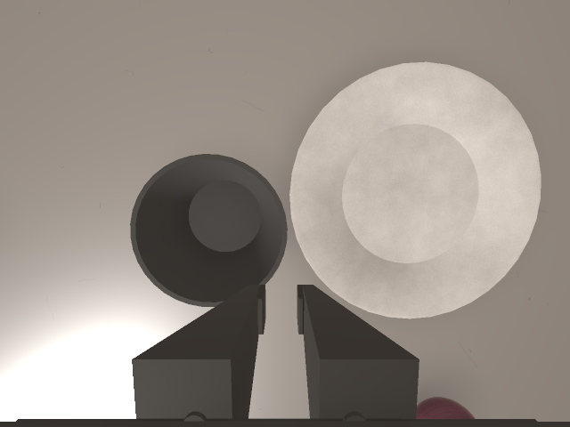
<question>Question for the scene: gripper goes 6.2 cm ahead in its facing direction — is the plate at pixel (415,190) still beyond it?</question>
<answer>yes</answer>
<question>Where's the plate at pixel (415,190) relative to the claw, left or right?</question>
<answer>right</answer>
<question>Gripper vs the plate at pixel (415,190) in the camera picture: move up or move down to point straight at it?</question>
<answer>up</answer>
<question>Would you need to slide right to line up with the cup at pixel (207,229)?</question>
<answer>no</answer>
